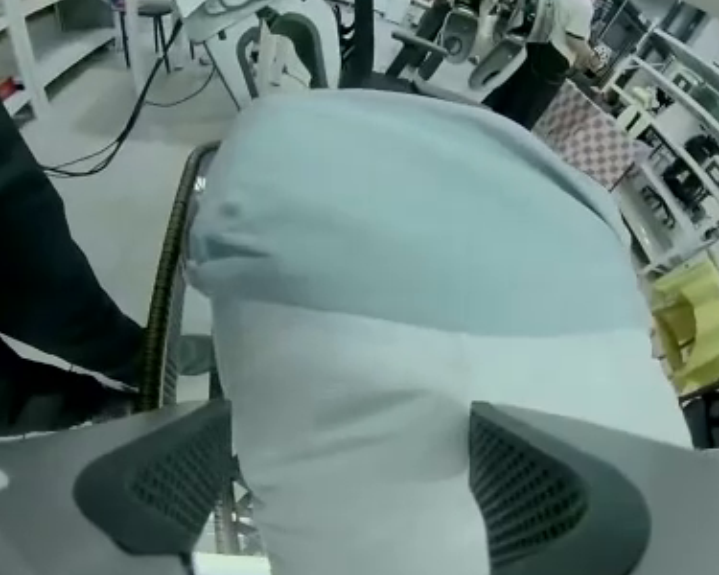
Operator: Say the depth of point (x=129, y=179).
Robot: About 99.0 cm from the camera.
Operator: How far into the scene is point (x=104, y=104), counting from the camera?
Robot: It's about 110.2 cm away.
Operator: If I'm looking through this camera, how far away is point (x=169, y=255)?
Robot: Approximately 22.8 cm.
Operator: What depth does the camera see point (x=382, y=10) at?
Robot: About 372.2 cm.
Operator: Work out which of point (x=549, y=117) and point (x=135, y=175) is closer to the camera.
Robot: Point (x=135, y=175) is closest.
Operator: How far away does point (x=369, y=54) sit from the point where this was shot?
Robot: I'd say 64.0 cm.
